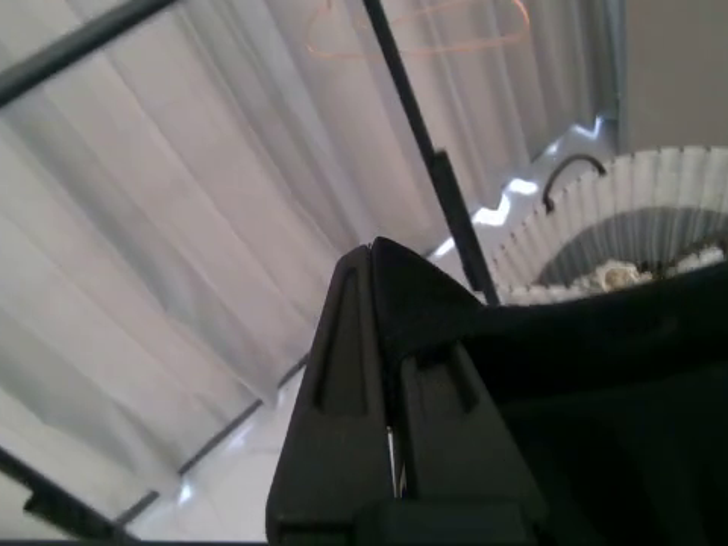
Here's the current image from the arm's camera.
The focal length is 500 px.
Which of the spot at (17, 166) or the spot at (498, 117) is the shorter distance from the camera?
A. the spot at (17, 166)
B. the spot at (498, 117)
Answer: A
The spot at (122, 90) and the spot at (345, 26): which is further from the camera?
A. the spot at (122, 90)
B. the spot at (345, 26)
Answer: B
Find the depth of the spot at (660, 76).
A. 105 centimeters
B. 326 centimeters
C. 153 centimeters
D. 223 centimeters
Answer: C
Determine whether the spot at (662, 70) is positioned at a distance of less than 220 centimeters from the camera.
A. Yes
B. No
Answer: A
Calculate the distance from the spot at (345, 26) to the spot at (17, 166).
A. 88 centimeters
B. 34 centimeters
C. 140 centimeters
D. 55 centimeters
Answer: A
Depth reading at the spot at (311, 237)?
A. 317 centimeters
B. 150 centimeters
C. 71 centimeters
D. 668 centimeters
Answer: B
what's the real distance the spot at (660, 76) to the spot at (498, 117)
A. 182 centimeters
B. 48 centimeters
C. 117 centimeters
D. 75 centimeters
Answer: B
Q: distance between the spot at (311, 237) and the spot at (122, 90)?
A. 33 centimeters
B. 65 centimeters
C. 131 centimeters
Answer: B
